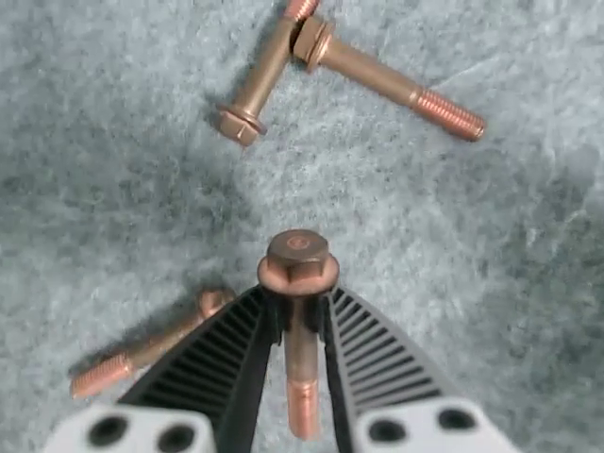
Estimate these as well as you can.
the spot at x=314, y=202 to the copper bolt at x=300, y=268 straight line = 0.053 meters
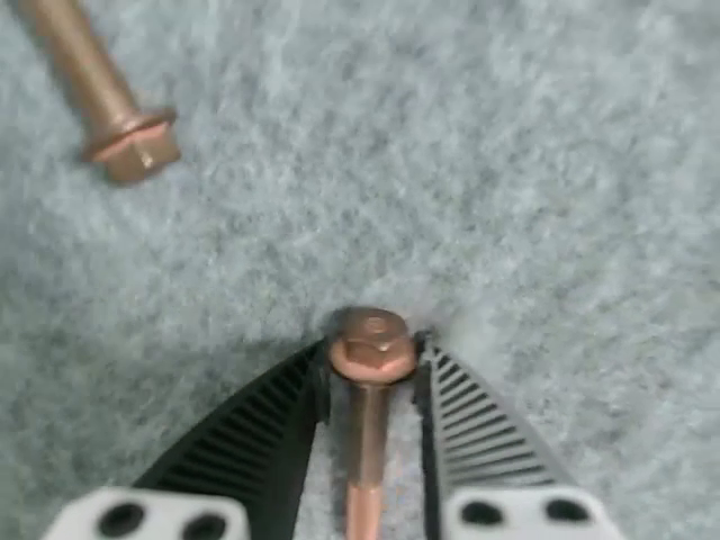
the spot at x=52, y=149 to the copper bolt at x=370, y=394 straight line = 0.087 meters
